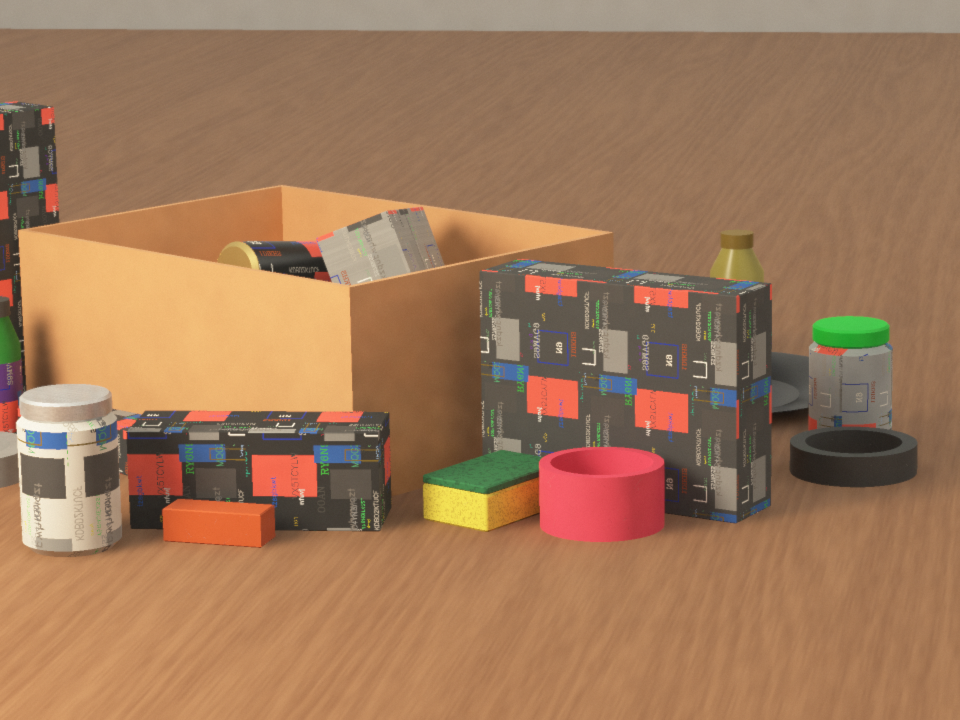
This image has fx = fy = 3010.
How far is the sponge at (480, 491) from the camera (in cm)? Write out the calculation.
Real span ≈ 8.7 cm
Opposite edges: (423, 491), (539, 491)
Span in the image = 539 - 423 = 116 px
Depth = focal length × real span / span in the image = 3010 × 8.7 / 116 = 225.7 cm
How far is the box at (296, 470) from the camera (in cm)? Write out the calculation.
Real span ≈ 19.4 cm
Opposite edges: (128, 469), (390, 471)
Span in the image = √((390 - 128)² + (471 - 469)²) = 262 px
Depth = focal length × real span / span in the image = 3010 × 19.4 / 262 = 222.9 cm
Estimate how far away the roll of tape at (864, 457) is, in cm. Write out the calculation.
Real span ≈ 9.7 cm
Opposite edges: (790, 457), (916, 457)
Span in the image = 916 - 790 = 126 px
Depth = focal length × real span / span in the image = 3010 × 9.7 / 126 = 231.7 cm
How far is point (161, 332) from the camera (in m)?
2.41
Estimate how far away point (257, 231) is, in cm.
271.0
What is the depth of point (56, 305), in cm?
250.1
